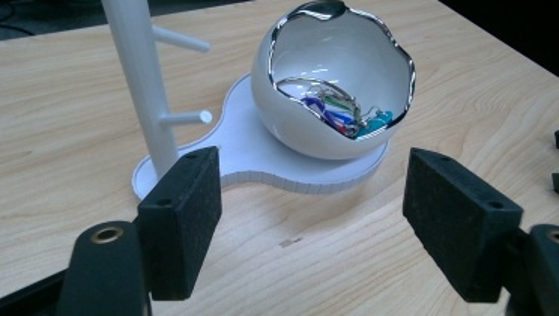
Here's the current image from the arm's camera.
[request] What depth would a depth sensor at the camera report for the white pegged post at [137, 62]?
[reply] 17.1cm
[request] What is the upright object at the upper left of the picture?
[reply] It is a white post with short pegs sticking out of its side.
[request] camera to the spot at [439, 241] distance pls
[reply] 8.4cm
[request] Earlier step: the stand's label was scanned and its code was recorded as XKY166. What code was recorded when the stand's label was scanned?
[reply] The recorded code was XKY166.
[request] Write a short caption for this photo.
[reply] Robot gripper facing a jewellery stand
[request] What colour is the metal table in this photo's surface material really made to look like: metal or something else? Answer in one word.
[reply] Wood
